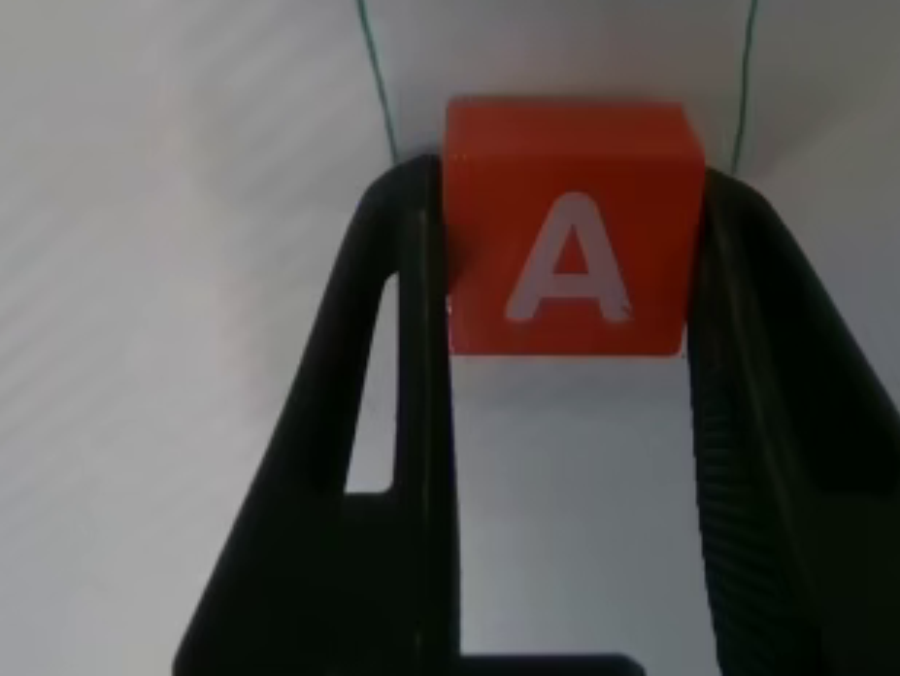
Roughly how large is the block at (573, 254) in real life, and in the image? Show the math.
Physical size ≈ 3.1 cm
Edges: (573, 100), (573, 354)
Size in pixels = 354 − 100 = 254 px
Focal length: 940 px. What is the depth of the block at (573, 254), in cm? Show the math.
Depth = focal length × physical size / size in pixels = 940 × 3.1 / 254 = 11.5 cm
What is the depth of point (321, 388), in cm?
8.9
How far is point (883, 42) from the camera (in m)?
0.116
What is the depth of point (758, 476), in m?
0.081
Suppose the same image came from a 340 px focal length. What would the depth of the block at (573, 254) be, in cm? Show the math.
Depth = focal length × physical size / size in pixels = 340 × 3.1 / 254 = 4.1 cm
